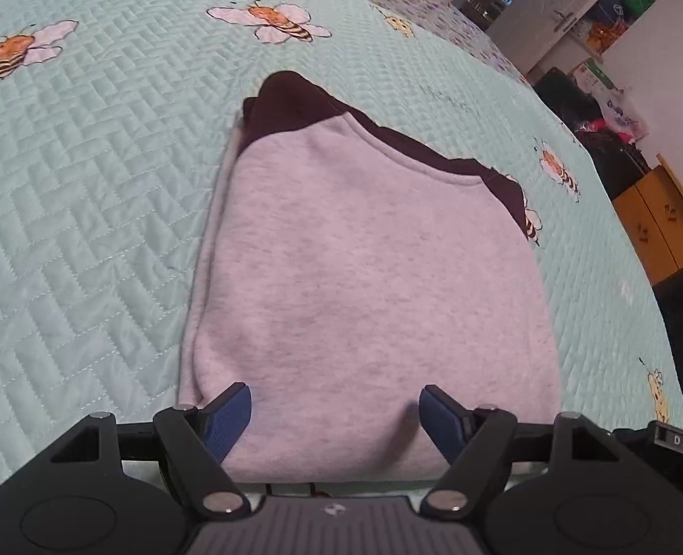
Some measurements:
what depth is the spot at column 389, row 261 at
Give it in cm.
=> 19.7cm
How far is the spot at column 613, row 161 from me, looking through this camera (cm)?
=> 116.9cm
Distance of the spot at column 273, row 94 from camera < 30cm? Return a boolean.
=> True
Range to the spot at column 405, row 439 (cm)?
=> 15.1cm
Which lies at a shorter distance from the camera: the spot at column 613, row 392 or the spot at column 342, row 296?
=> The spot at column 342, row 296
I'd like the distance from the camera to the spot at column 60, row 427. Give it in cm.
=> 11.9cm
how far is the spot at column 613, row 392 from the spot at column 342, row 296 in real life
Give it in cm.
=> 38.1cm
